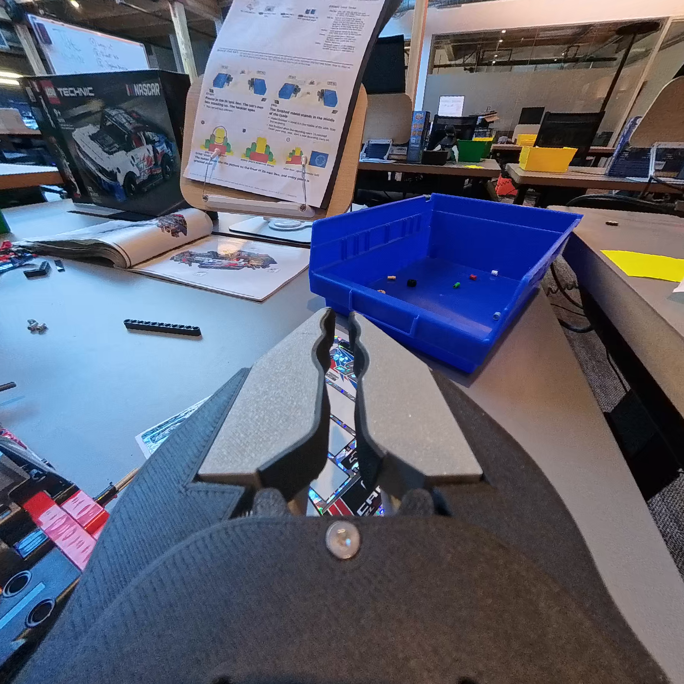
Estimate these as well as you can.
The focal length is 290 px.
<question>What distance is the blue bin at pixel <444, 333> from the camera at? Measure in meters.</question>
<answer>Around 0.245 metres</answer>
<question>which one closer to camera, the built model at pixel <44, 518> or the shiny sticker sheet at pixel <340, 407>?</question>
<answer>The built model</answer>
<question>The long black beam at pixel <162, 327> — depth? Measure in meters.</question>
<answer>Around 0.306 metres</answer>
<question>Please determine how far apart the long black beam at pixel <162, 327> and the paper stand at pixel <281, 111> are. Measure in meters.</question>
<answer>Around 0.439 metres</answer>
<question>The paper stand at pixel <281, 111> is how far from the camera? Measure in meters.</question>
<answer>Around 0.498 metres</answer>
